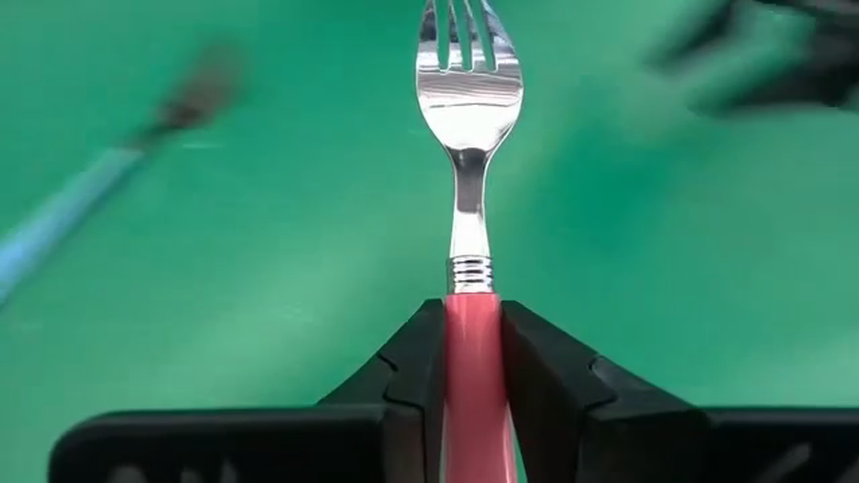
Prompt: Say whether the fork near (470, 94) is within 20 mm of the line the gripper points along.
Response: No.

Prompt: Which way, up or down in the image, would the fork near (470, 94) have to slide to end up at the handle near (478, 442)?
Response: Down.

